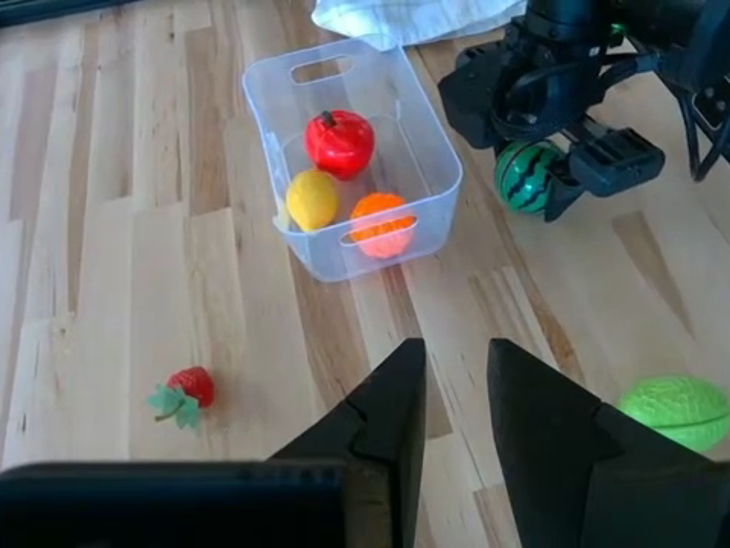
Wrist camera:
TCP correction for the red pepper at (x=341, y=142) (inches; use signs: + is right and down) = -3, -1
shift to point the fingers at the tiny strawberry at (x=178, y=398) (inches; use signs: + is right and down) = -7, +5
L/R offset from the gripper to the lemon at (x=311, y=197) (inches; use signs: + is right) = -4
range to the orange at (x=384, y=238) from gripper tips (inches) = 10
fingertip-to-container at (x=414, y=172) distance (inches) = 15
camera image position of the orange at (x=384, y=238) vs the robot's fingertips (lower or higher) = higher
